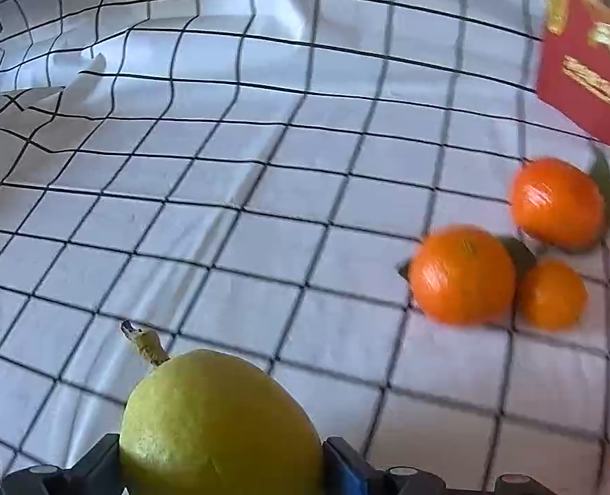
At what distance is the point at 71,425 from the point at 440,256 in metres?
0.169

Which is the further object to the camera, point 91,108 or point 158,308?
point 91,108

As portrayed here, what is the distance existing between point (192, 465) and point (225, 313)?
0.127 m

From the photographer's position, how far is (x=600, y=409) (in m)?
0.177

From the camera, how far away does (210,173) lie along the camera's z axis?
293 millimetres

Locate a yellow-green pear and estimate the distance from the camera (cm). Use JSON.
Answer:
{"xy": [220, 456], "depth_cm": 10.3}

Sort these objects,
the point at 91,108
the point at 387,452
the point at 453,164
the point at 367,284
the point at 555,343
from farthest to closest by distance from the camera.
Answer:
the point at 91,108 > the point at 453,164 > the point at 367,284 > the point at 555,343 > the point at 387,452

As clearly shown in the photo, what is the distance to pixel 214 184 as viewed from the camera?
28.5cm

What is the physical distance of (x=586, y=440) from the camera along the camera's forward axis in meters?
0.170

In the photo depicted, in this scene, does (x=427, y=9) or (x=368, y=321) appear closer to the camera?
(x=368, y=321)

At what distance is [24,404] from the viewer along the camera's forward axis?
0.204 meters

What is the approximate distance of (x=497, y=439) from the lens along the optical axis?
17.6 cm

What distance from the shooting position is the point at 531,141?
0.284 meters

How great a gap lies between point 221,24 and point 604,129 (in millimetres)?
257

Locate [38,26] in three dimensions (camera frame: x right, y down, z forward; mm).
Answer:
(-231, -213, 393)

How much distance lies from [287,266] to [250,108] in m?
0.141

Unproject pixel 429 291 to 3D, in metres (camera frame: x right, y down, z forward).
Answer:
(0.049, 0.016, 0.196)

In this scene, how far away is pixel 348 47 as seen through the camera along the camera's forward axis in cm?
31.4
